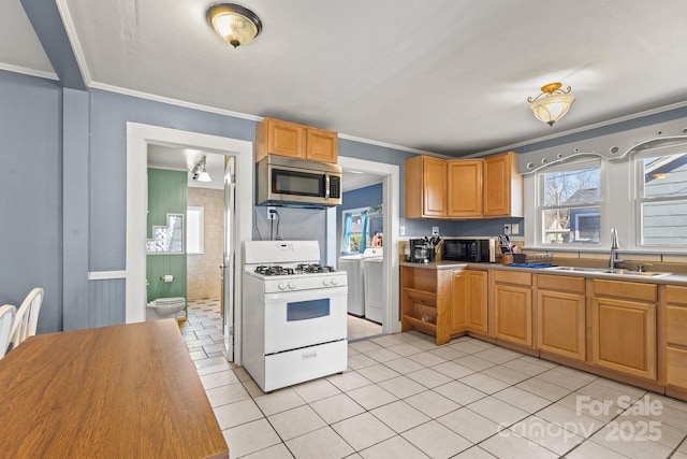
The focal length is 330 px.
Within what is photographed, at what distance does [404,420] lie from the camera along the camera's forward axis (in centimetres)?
219

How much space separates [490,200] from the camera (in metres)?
4.12

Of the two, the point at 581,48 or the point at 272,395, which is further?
the point at 272,395

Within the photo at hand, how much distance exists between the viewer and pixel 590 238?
11.5ft

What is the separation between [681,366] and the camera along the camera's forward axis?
2389 mm

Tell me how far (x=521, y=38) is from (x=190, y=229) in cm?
632

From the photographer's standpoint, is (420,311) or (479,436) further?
(420,311)

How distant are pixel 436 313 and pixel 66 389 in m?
3.40

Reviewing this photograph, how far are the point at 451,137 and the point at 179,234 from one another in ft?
14.7

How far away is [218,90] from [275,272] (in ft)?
5.13

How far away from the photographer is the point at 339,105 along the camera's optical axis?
295 cm

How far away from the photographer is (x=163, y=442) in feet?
2.28

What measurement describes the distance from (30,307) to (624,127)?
489cm

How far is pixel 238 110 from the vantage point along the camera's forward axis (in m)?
3.04

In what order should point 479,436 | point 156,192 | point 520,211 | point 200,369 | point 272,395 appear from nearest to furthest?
point 479,436, point 272,395, point 200,369, point 520,211, point 156,192

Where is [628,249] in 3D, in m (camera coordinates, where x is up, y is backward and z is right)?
(-0.20, -3.17, 2.77)

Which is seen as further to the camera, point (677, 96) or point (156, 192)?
point (156, 192)

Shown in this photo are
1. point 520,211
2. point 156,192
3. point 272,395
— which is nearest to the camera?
point 272,395

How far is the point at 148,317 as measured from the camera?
459 centimetres

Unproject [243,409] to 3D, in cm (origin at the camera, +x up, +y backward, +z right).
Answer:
(-128, -234, -72)

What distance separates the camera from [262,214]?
328 cm

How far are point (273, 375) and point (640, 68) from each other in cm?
348

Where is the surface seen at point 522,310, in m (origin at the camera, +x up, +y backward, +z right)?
(-0.84, -3.39, 1.86)
